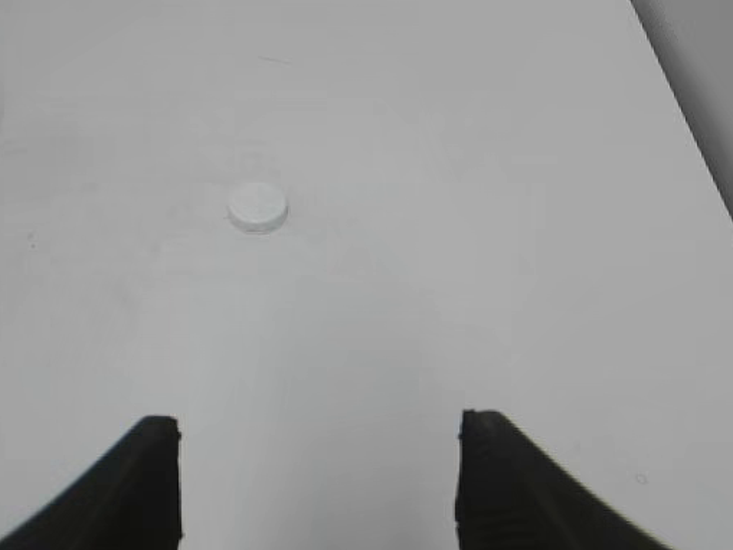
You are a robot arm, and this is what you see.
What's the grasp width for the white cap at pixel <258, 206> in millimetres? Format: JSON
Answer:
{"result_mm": 39}
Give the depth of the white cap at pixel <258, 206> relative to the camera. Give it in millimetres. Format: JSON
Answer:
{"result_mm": 481}
